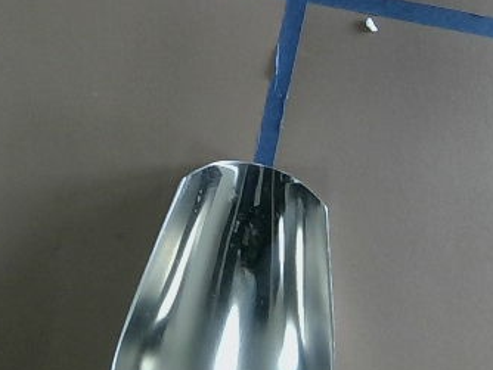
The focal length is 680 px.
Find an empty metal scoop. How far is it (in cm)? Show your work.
Location: (225, 351)
Opposite edges: (126, 322), (332, 322)
Size in pixels = 332 - 126 = 206 px
Physical size ~ 9.7 cm
Distance = focal length * physical size / size in pixels = 680 * 9.7 / 206 = 32.0 cm
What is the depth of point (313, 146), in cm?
34.0
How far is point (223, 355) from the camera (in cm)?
31.2
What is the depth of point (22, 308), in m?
0.342
